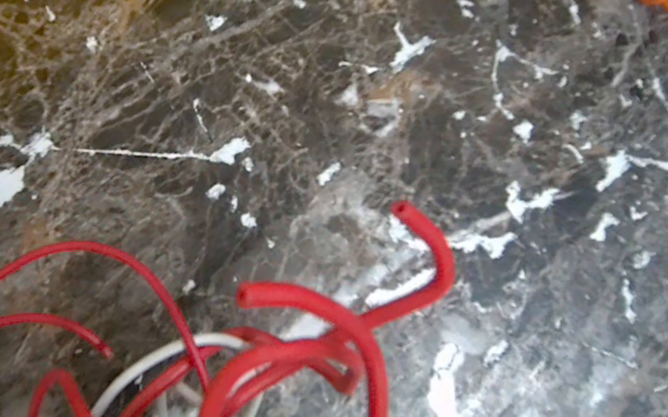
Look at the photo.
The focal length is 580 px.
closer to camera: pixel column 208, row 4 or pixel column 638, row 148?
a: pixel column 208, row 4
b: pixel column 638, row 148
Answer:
a
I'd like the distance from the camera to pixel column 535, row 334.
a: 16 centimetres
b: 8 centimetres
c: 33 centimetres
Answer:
a
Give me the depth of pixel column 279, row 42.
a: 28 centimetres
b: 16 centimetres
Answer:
b
